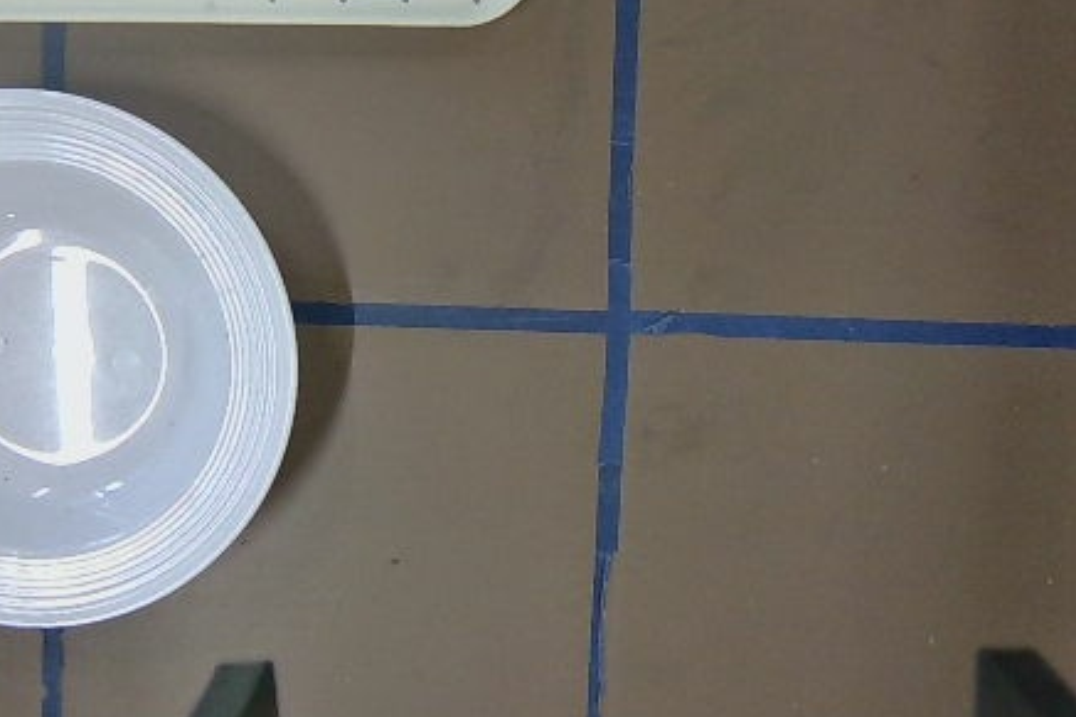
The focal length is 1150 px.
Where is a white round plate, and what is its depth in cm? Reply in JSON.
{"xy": [28, 324], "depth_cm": 49.2}
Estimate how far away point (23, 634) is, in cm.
51.3
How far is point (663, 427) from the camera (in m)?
0.498
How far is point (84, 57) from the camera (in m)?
0.488
